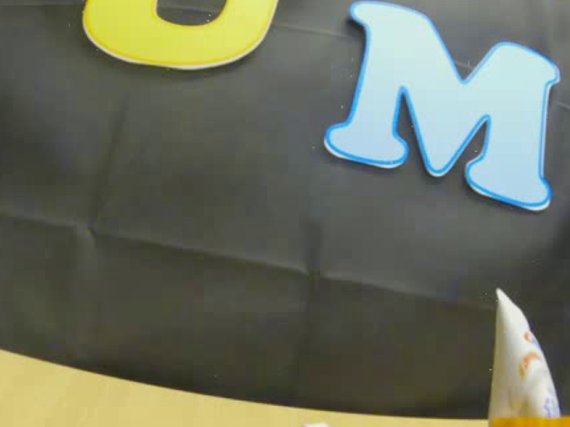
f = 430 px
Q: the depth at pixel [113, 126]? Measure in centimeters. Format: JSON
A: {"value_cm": 53.9}
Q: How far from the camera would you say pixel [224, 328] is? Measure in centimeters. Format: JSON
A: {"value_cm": 56.5}
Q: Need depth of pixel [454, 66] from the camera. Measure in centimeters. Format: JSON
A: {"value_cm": 61.9}
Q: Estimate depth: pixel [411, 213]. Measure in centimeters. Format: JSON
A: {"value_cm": 61.1}
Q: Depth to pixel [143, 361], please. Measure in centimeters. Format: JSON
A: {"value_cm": 54.5}
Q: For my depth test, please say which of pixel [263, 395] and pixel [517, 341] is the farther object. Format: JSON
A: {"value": "pixel [263, 395]"}
